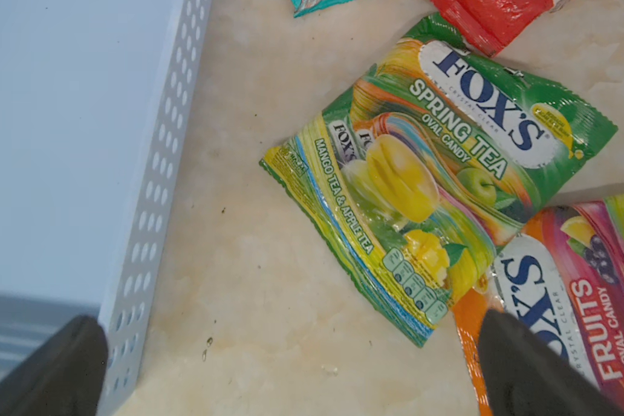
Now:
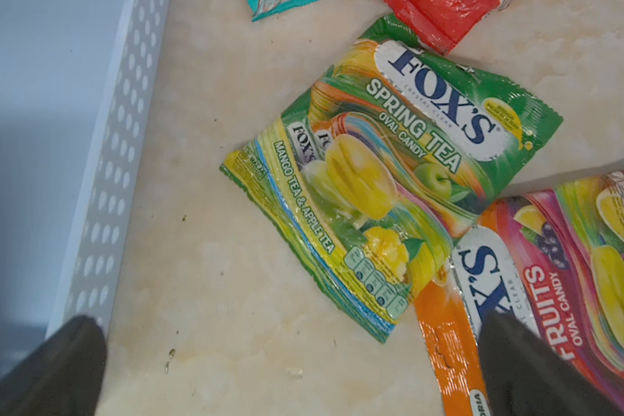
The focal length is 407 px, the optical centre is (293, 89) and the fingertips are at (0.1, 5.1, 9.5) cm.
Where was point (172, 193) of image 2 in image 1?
[211, 185]
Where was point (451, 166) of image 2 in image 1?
[496, 172]
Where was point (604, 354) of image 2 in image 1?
out of view
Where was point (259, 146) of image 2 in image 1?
[299, 143]
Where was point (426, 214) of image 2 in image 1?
[469, 219]
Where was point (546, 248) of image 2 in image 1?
[594, 262]
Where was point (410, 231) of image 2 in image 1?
[451, 236]
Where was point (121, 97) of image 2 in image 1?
[168, 90]
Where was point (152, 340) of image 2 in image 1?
[191, 327]
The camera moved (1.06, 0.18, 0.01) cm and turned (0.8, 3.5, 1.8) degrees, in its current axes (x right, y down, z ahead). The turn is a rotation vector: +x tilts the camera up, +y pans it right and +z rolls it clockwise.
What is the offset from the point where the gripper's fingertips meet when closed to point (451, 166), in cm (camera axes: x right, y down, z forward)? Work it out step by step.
In image 1: (496, 172)
Lens distortion: small
Corrected for the turn = (496, 172) rotated by (-0.8, -3.5, -1.8) degrees = (469, 170)
Disparity in x = 469 − 451 = 18 px
Pixels from centre = 469 − 293 = 176 px
Depth = (focal length × move right − pixels from centre × move ahead) / disparity = (407 × 1.06 − 176 × 0.01) / 18 = (431.42 − 1.76) / 18 = 429.66 / 18 = 23.9 cm
Right of the camera ≈ 9.3 cm
Down from the camera ≈ 4.2 cm
From the fingertips = (right, down, depth) − fingertips = (9.3, 4.2, 23.9) − (0.1, 5.1, 9.5) = (9.2, -0.9, 14.4) cm
Would the fingertips close on that exact spot? no
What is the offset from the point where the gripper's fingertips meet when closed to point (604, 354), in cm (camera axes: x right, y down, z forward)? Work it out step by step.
In image 1: out of view, so can't triangulate
Estimated depth ≈ 21.7 cm
Right of the camera ≈ 16.7 cm
Down from the camera ≈ 13.2 cm
From the fingertips = (right, down, depth) − fingertips = (16.7, 13.2, 21.7) − (0.1, 5.1, 9.5) = (16.6, 8.1, 12.2) cm
Would the fingertips close on that exact spot? no
